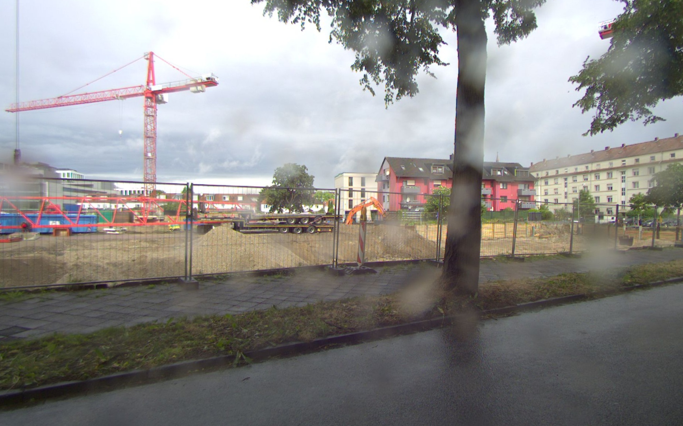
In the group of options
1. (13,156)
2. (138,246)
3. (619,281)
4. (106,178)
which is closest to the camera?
(106,178)

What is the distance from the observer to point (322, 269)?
31.2 ft

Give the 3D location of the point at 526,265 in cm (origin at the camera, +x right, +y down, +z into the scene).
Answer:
(520, 142, 1099)

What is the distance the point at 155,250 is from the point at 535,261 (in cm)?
1737

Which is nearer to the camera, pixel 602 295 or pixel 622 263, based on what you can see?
pixel 602 295

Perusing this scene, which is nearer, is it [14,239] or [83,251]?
[83,251]

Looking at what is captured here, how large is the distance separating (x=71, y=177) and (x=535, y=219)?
3095 inches

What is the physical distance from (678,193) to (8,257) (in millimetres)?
82742

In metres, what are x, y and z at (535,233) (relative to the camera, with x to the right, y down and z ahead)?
(34.15, 3.44, 68.94)

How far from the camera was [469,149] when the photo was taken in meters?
6.75

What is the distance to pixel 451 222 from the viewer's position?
22.5ft

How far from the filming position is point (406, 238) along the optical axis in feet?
130

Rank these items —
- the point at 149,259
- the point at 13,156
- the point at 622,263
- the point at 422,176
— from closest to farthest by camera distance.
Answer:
1. the point at 622,263
2. the point at 149,259
3. the point at 13,156
4. the point at 422,176

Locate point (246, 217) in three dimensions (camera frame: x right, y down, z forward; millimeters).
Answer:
(-8446, 425, 34260)

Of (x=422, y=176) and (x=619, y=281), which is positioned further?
(x=422, y=176)

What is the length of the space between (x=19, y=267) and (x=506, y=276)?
1847 cm

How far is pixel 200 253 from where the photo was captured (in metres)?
19.4

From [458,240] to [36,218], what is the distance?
33826 mm

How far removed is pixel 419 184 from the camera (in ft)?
263

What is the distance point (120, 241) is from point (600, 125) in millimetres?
26546

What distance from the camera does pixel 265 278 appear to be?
8.43 m

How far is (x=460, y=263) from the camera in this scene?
6790 mm

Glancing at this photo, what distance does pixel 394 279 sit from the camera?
820 centimetres
